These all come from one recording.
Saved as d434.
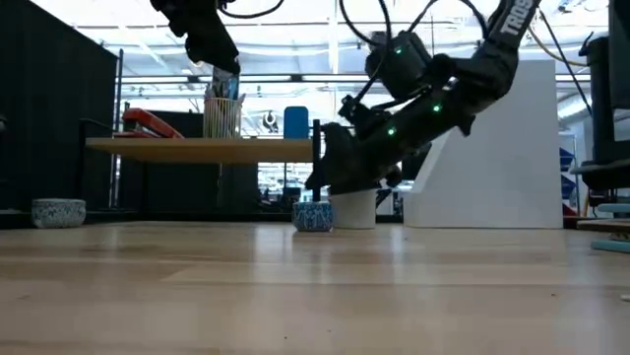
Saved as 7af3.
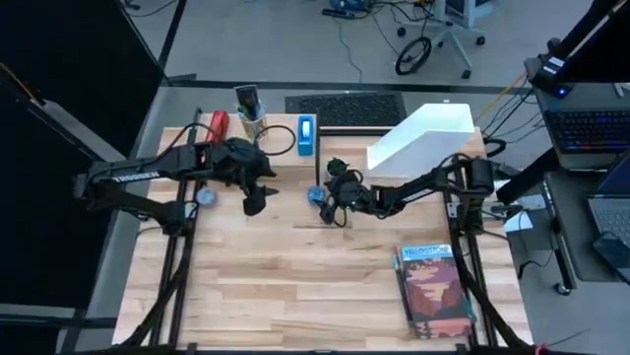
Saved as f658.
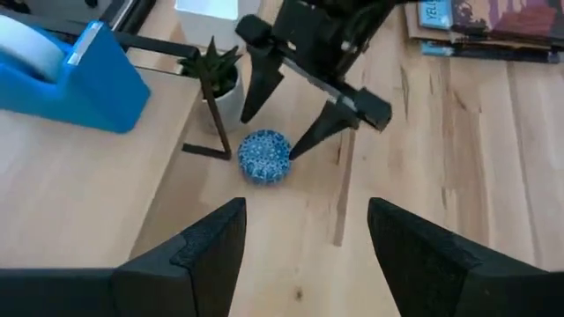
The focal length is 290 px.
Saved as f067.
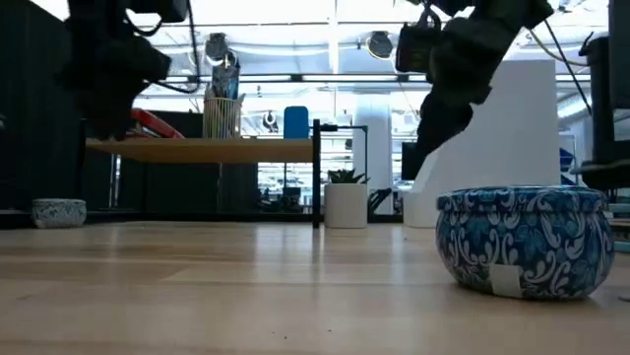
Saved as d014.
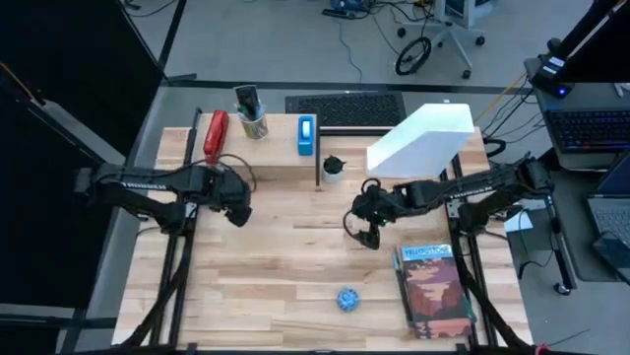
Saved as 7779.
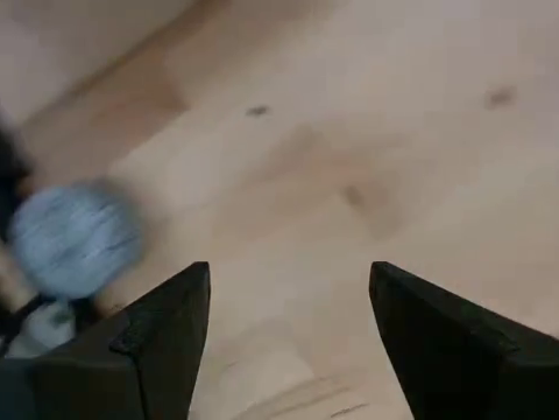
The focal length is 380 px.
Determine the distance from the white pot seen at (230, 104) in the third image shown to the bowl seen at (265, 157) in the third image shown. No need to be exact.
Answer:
Around 3 inches.
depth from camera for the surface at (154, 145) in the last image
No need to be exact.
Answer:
Its depth is about 9 inches.
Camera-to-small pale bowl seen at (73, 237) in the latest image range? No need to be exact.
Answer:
I'd say 7 inches.
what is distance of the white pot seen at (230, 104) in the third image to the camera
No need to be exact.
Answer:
The depth is 13 inches.
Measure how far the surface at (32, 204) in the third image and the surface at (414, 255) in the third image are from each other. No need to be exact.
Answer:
Somewhere around 9 inches.
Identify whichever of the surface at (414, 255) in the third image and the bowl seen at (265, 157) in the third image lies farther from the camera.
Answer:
The bowl seen at (265, 157) in the third image is deeper.
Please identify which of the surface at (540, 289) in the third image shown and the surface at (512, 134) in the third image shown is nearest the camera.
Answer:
The surface at (540, 289) in the third image shown is nearer the lens.
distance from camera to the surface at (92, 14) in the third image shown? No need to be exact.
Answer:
63 inches, roughly.
